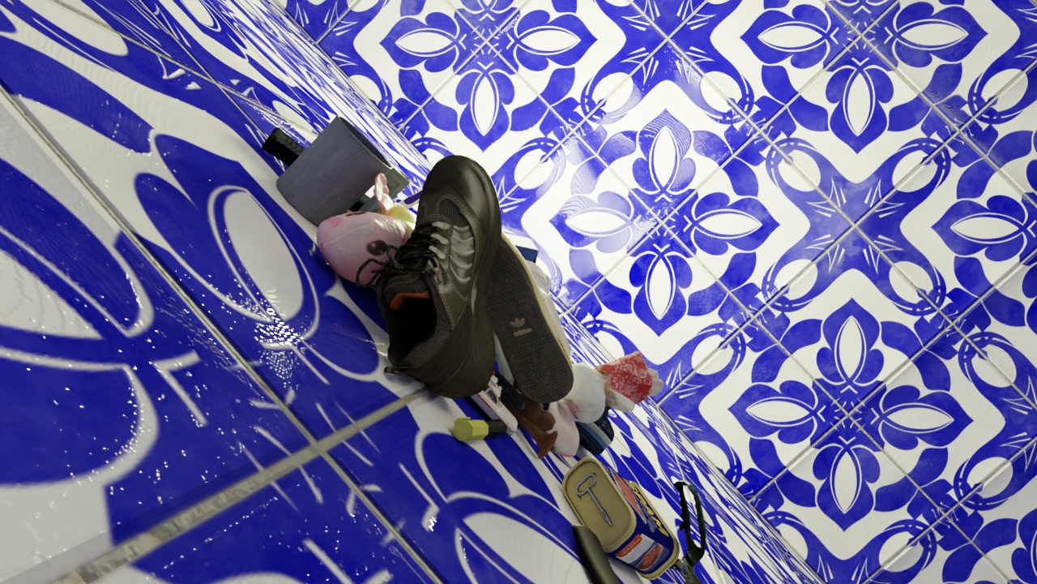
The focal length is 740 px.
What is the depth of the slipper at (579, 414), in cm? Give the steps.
Opposite edges: (574, 363), (573, 456)
True size across the view ≈ 14.0 cm
Apparent size = √((574 - 573)² + (456 - 363)²) = 93 px
Depth = focal length × true size / apparent size = 740 × 14.0 / 93 = 111.4 cm
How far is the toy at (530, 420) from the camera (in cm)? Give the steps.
Opposite edges: (496, 372), (549, 451)
True size across the view ≈ 11.0 cm
Apparent size = √((549 - 496)² + (451 - 372)²) = 95 px
Depth = focal length × true size / apparent size = 740 × 11.0 / 95 = 85.7 cm
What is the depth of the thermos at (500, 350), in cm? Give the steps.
Opposite edges: (534, 263), (505, 378)
True size across the view ≈ 15.8 cm
Apparent size = √((534 - 505)² + (378 - 263)²) = 119 px
Depth = focal length × true size / apparent size = 740 × 15.8 / 119 = 98.3 cm
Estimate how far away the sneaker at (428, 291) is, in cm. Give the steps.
Opposite edges: (451, 155), (440, 396)
True size across the view ≈ 22.3 cm
Apparent size = √((451 - 440)² + (396 - 155)²) = 241 px
Depth = focal length × true size / apparent size = 740 × 22.3 / 241 = 68.5 cm
